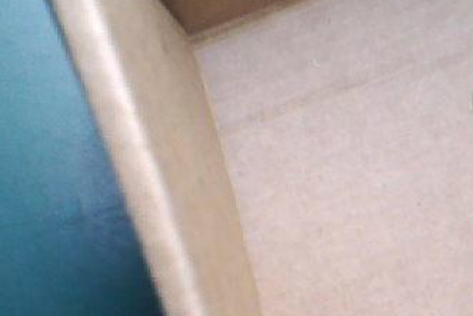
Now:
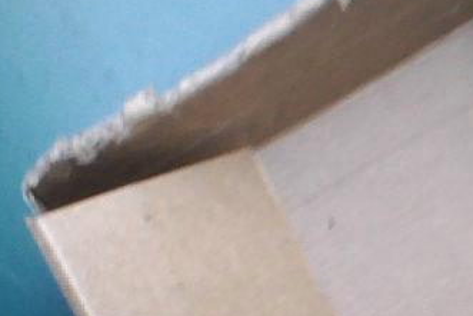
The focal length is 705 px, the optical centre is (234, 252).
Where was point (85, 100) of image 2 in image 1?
out of view
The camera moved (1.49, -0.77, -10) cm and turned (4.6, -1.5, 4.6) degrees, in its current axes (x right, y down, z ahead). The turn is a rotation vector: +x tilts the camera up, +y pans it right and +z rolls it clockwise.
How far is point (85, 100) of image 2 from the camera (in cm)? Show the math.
Match in image 1: out of view, so can't triangulate
Estimated depth ≈ 29.4 cm
